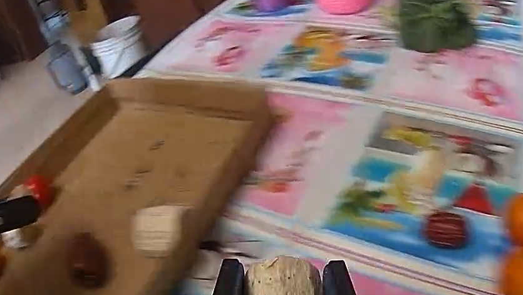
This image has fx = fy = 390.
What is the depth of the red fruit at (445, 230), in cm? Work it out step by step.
Real span ≈ 2.2 cm
Opposite edges: (442, 249), (449, 211)
Span in the image = √((449 - 442)² + (249 - 211)²) = 39 px
Distance = focal length × real span / span in the image = 390 × 2.2 / 39 = 22.0 cm
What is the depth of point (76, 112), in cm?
36.1
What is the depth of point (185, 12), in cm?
154.6
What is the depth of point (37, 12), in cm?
315.7
